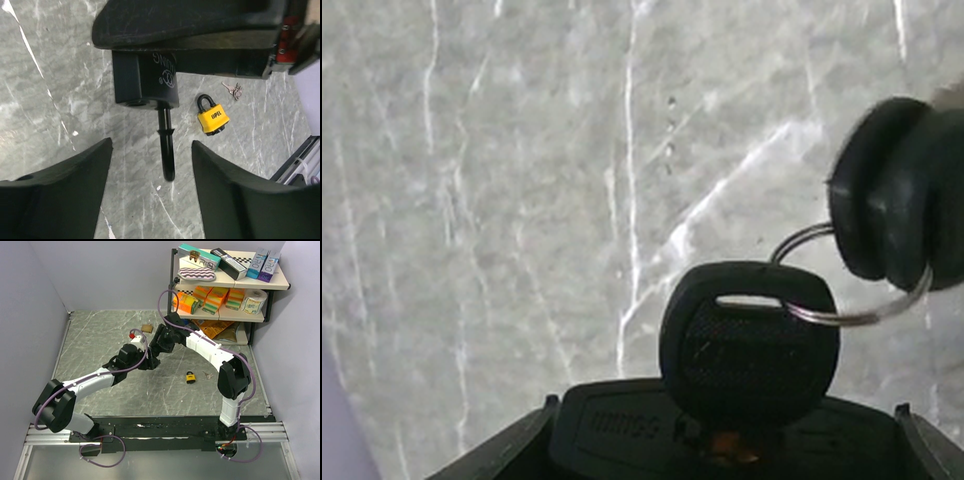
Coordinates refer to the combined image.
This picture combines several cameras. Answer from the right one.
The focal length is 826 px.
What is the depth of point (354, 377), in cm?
61.7
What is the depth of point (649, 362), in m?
0.401
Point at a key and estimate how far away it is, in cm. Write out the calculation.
Location: (743, 347)
Edge pixels: (659, 346), (839, 346)
Size in the image = 839 - 659 = 180 px
Actual size ≈ 2.8 cm
Distance from the camera = focal length * actual size / size in the image = 826 * 2.8 / 180 = 12.8 cm
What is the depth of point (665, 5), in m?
0.305
